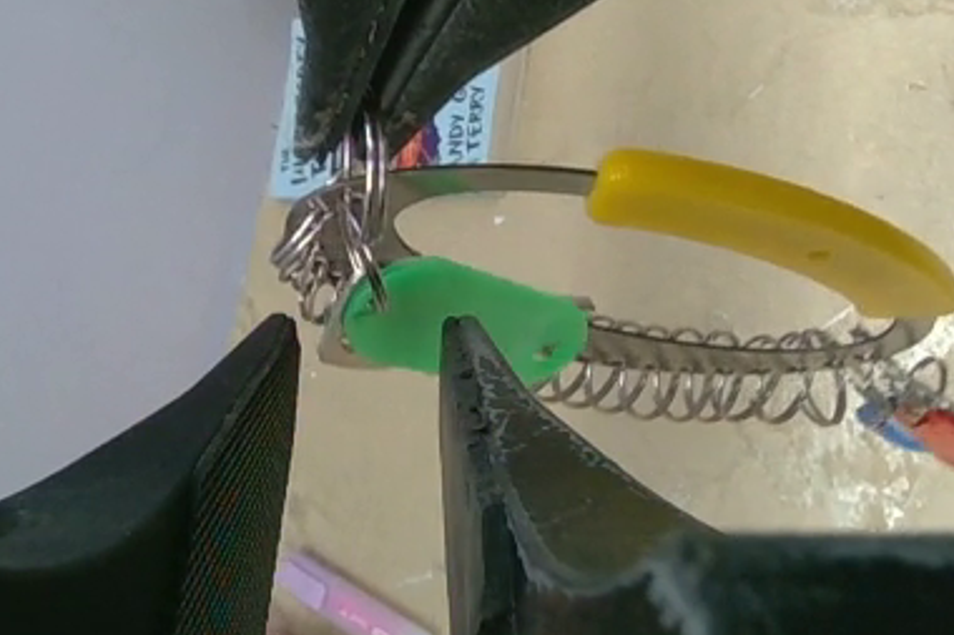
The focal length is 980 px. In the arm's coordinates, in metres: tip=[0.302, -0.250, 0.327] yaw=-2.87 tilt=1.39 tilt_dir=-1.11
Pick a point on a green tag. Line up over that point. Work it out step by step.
Green tag: at (493, 297)
Going straight down, the gripper lands at: (398, 351)
Gap right in the image ≈ 0.010 m
Gap up in the image ≈ 0.010 m
Image right, in the arm's axes = (cos(yaw), sin(yaw)) = (cos(-2.87), sin(-2.87)) = (-0.963, -0.268)
Image up, in the arm's axes = (-sin(yaw), cos(yaw)) = (0.268, -0.963)
Move = gap right × image right + gap up × image up = 0.010 × (-0.963, -0.268) + 0.010 × (0.268, -0.963) = (-0.007, -0.012) m
Goal = tip + move = (0.302, -0.250) + (-0.007, -0.012) = (0.295, -0.262) m
Length of the move = √((-0.007)² + (-0.012)²) = 0.014 m
Already lined up (within 0.02 m)? 0.014 < 0.02, so yes
